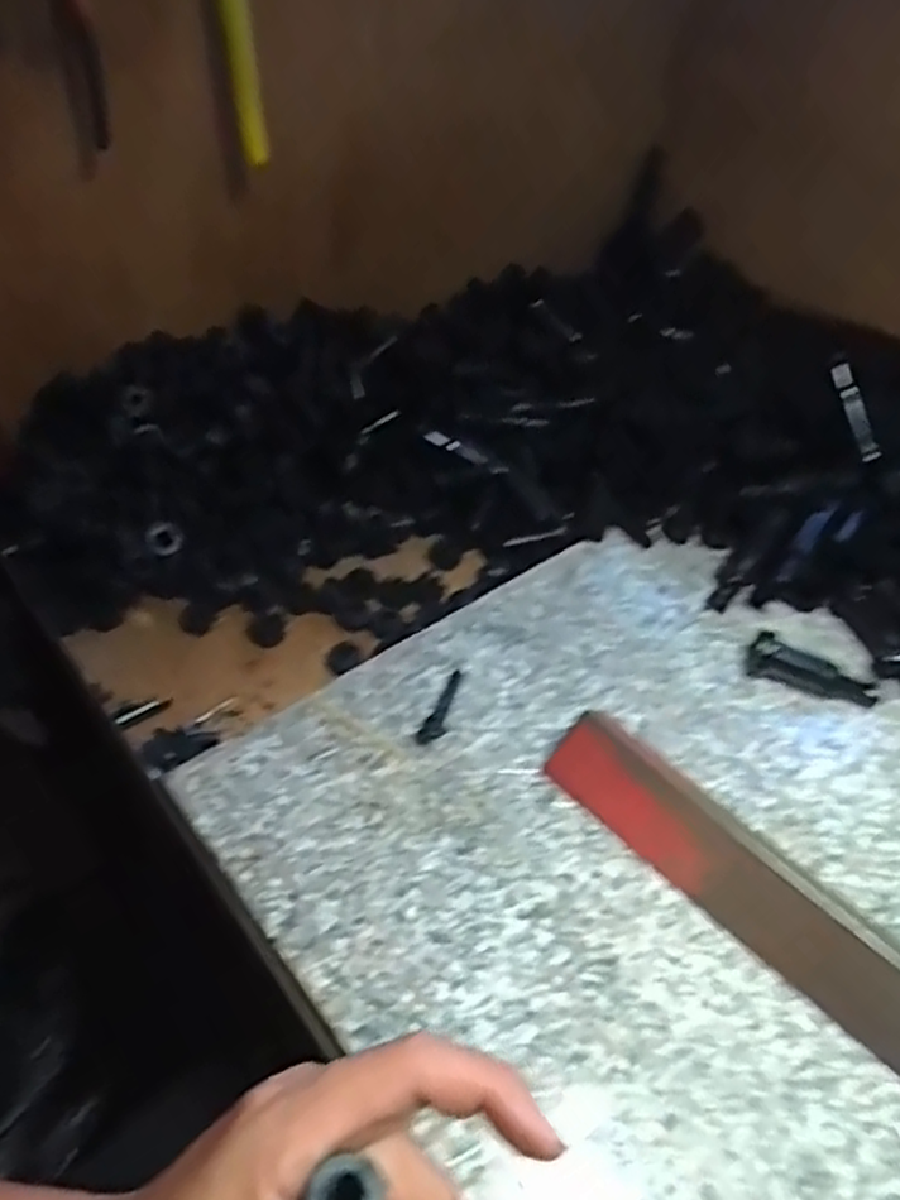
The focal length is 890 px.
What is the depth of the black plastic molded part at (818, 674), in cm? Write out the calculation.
Opposite edges: (745, 650), (875, 688)
Real size: about 6.9 cm
Size in the image = sqrt((875 - 745)^2 + (688 - 650)^2) = 135 px
Distance from the camera = focal length * real size / size in the image = 890 * 6.9 / 135 = 45.5 cm
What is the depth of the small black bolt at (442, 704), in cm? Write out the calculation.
Opposite edges: (462, 672), (419, 745)
Real size: about 4.0 cm
Size in the image = sqrt((462 - 419)^2 + (745 - 672)^2) = 85 px
Distance from the camera = focal length * real size / size in the image = 890 * 4.0 / 85 = 41.9 cm
